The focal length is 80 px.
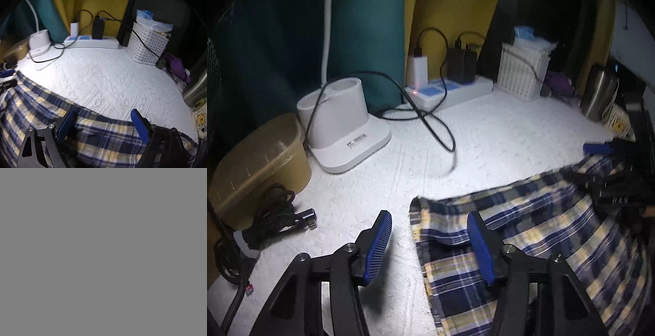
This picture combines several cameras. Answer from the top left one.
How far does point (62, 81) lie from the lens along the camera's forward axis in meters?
0.15

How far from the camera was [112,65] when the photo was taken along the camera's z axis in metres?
0.20

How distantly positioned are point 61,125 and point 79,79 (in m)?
0.11

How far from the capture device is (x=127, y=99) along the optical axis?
0.495 ft

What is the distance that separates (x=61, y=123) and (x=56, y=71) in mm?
141

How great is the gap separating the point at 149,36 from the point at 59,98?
0.25 m

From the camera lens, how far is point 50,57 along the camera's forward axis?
7.69 inches

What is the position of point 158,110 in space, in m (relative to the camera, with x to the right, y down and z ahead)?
(0.127, 0.049, 0.143)

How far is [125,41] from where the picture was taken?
0.844ft

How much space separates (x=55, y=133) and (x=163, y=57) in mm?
412

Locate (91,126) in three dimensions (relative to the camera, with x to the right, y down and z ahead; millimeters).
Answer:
(-16, 54, 103)

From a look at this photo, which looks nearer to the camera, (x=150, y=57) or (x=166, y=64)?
(x=150, y=57)

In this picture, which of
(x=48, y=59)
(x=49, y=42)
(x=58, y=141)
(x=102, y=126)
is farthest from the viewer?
(x=49, y=42)

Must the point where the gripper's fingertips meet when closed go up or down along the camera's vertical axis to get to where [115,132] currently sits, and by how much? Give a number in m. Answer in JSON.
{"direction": "down", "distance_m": 0.027}

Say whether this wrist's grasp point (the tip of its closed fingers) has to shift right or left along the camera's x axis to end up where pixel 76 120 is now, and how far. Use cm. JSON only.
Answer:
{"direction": "left", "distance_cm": 4.1}

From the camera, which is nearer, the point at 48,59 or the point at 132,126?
the point at 132,126

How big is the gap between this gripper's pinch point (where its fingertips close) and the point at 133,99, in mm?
67

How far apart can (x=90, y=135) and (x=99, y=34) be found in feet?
0.90

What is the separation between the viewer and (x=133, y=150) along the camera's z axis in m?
0.08

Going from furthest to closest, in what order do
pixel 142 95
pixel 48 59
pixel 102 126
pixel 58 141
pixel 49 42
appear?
pixel 49 42 → pixel 48 59 → pixel 142 95 → pixel 102 126 → pixel 58 141

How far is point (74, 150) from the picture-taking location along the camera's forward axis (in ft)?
0.26

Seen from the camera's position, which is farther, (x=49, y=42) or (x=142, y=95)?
(x=49, y=42)

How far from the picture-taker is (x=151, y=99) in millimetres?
156

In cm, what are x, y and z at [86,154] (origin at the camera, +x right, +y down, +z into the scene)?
(-2.2, 8.9, 7.8)

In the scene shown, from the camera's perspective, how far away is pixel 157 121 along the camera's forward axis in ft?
0.42

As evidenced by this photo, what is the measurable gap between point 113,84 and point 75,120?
103 millimetres

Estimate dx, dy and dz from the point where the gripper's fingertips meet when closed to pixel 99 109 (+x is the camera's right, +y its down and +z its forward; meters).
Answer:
(-0.007, -0.001, 0.004)
